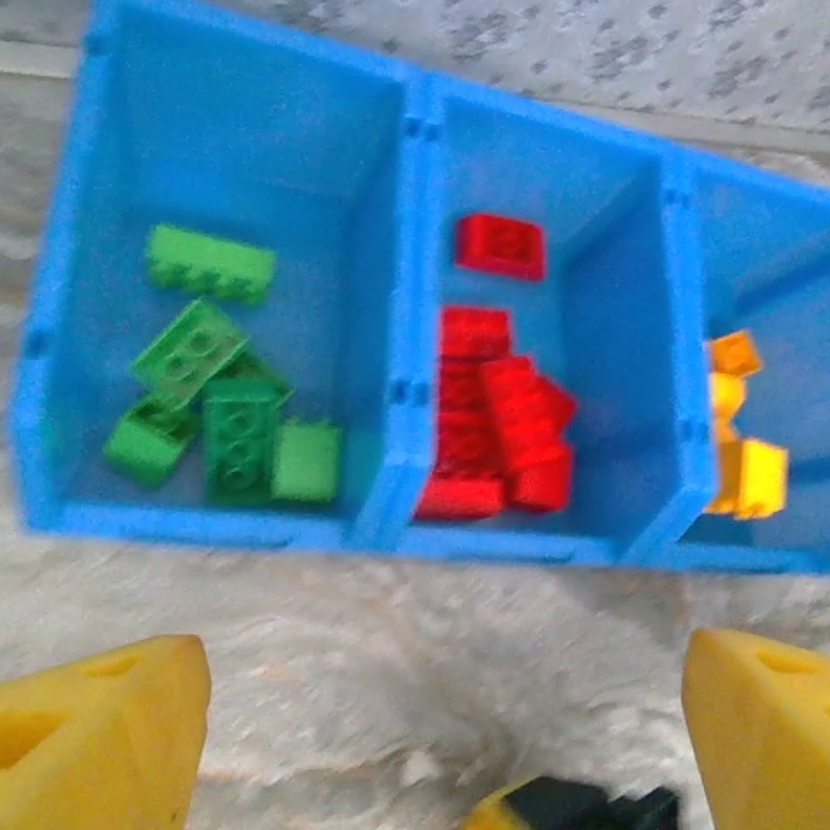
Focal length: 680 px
1. How wide does the hand have to open to take the green brick near (x=308, y=448)?
34 mm
2. How far is the blue bin near (x=319, y=151) from me, looking through this camera?
384 mm
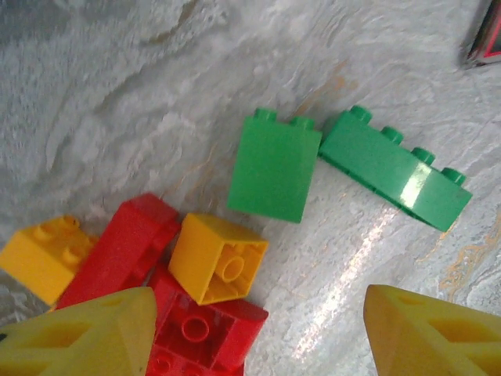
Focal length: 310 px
3. How far is the green brick near (x=277, y=154) from me, looking through this camera?
122 mm
